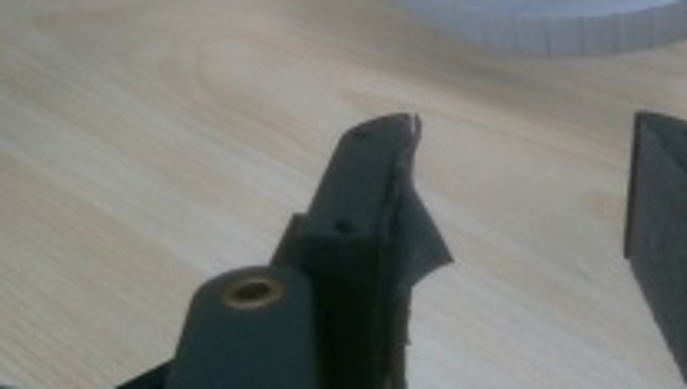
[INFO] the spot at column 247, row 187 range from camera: 22.0cm.
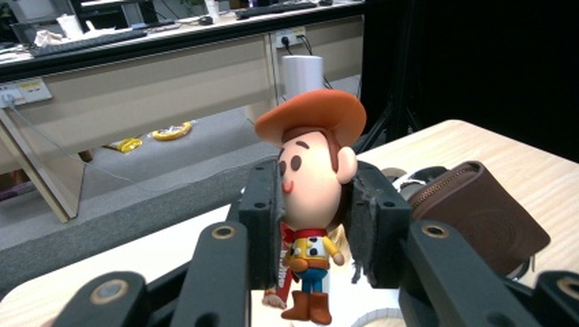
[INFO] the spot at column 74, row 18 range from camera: 144.7cm.
